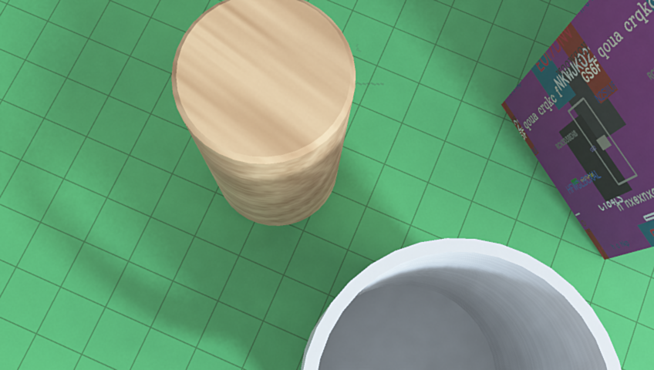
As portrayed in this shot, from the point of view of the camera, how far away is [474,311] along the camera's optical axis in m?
0.227

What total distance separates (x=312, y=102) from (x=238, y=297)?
3.99 inches

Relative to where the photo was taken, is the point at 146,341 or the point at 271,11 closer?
the point at 271,11

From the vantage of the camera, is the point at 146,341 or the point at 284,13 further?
the point at 146,341

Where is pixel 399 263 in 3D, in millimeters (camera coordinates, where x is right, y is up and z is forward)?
(16, -17, 150)

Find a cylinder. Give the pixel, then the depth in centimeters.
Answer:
(267, 103), 16.1 centimeters

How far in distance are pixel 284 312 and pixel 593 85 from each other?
0.408ft

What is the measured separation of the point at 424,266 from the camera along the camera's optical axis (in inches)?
7.09

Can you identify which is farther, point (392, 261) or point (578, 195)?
point (578, 195)

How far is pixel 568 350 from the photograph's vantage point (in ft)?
0.542

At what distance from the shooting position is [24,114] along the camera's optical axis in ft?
0.826

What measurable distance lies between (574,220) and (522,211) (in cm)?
1.9

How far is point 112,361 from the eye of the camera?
0.233 meters

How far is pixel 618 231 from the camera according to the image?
8.94 inches

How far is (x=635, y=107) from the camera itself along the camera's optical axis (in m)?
0.185

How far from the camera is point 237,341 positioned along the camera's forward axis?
23.6cm

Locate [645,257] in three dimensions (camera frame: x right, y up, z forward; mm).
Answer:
(115, -26, 248)

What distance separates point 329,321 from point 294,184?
5.0 cm
